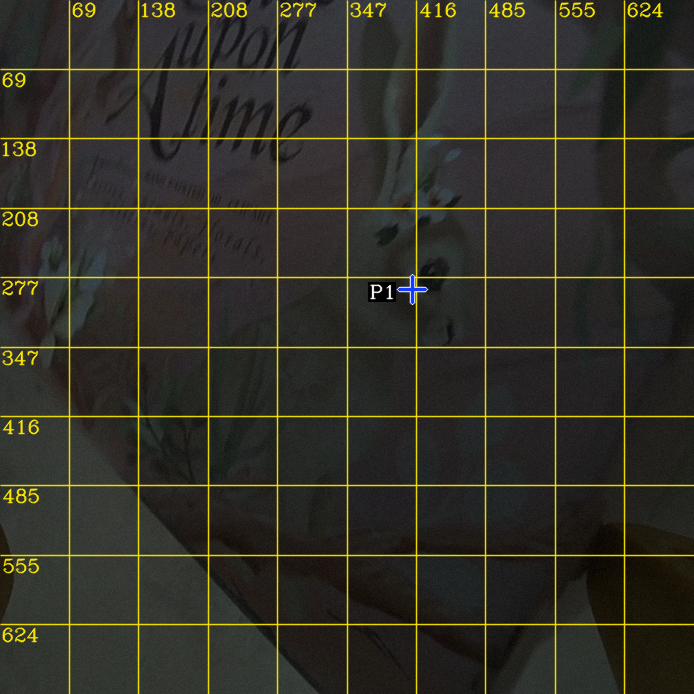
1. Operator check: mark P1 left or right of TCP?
Easy: right.
